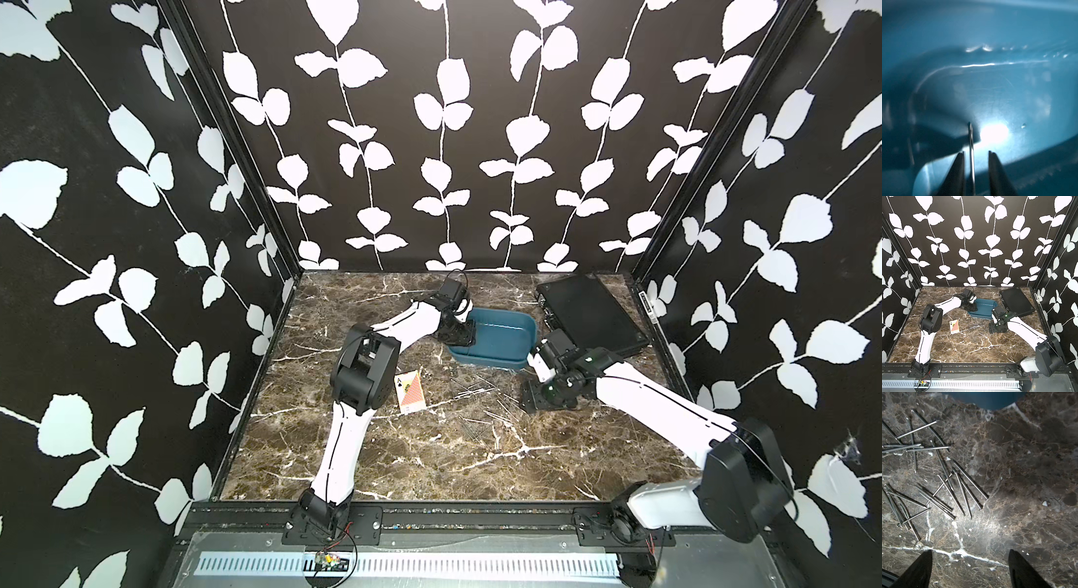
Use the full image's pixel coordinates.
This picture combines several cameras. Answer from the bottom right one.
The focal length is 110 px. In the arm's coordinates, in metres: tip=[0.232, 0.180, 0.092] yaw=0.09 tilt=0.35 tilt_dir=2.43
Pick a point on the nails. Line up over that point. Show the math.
Nails: at (964, 494)
Where the gripper would land: (982, 515)
Offset right in the picture ~ -0.029 m
Offset up in the picture ~ 0.030 m
Picture right, in the arm's axes = (cos(yaw), sin(yaw)) = (cos(0.09), sin(0.09)) = (0.996, 0.090)
Picture up, in the arm's axes = (-sin(yaw), cos(yaw)) = (-0.090, 0.996)
Move = offset right * picture right + offset up * picture up = -0.029 * (0.996, 0.090) + 0.030 * (-0.090, 0.996) = (-0.032, 0.027) m
New position = tip + move = (0.232, 0.180) + (-0.032, 0.027) = (0.200, 0.207) m
Distance to move = sqrt((-0.032)**2 + 0.027**2) = 0.042 m
Lined up to begin with (within 0.02 m)? 0.042 >= 0.02, so no
